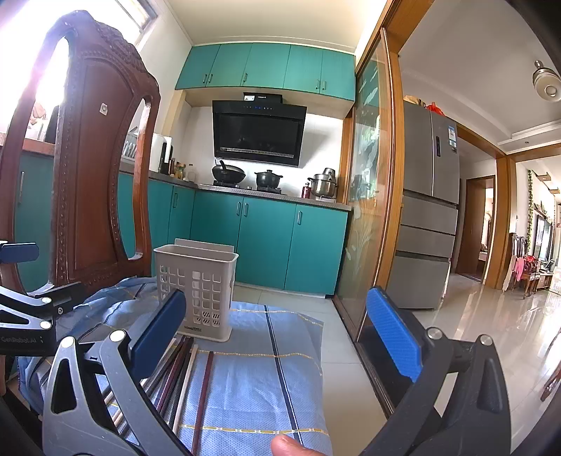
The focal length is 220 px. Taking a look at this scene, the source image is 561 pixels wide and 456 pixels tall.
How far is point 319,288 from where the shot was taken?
1671 millimetres

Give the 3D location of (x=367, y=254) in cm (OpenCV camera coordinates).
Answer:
(52.9, 15.2, 119.6)

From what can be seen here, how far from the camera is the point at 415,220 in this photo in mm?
1431

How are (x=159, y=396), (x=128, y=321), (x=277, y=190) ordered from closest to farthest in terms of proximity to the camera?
(x=159, y=396), (x=128, y=321), (x=277, y=190)

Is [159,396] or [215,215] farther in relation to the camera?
[215,215]

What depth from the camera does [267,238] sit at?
1.65m

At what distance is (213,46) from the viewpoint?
155.3 centimetres

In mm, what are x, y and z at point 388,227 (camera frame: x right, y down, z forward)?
(563, -8, 1001)

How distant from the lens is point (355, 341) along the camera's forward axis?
106.0 centimetres

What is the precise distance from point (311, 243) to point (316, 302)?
462 millimetres

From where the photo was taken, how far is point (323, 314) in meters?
1.41

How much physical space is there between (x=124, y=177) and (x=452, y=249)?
2.34 meters

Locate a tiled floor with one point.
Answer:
[473,316]

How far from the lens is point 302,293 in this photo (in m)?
1.69

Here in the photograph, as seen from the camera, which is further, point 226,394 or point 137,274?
point 137,274

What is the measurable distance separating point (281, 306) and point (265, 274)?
1.006 ft

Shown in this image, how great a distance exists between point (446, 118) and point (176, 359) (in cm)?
233.2

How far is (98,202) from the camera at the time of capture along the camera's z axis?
296 millimetres
